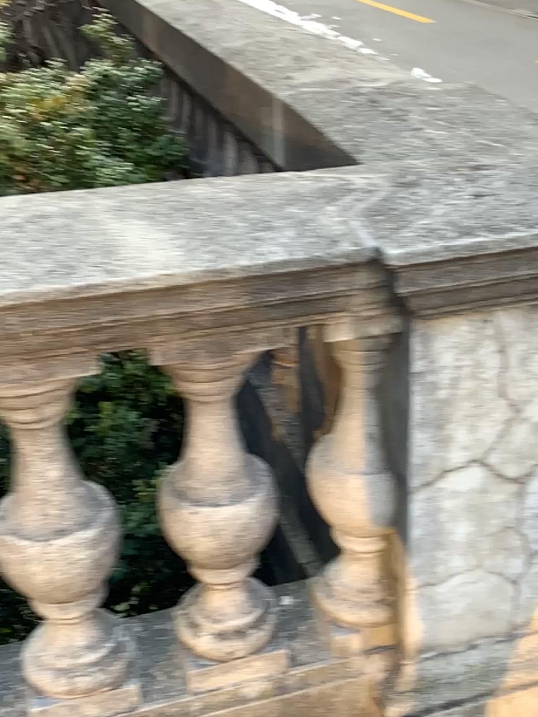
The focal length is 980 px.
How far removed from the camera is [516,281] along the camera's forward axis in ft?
4.63

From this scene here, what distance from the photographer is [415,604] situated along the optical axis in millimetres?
1726

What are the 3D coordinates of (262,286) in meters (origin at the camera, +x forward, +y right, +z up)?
(1.32, -0.01, 0.10)

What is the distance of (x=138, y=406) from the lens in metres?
2.68

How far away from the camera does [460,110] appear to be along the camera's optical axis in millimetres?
1858

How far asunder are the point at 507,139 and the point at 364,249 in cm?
52

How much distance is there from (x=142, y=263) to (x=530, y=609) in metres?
1.04

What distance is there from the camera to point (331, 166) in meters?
1.65

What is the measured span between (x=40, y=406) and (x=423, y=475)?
2.02ft

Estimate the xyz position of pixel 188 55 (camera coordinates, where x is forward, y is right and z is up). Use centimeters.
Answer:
(301, -24, 90)

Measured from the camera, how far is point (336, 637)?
5.88 feet

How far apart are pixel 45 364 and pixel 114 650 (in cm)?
64

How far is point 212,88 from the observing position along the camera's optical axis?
2877 millimetres

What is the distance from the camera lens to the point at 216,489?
1598mm

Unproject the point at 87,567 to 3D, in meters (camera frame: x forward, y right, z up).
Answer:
(1.60, -0.30, -0.34)

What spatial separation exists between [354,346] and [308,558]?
0.53 meters

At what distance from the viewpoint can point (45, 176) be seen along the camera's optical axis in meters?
2.86
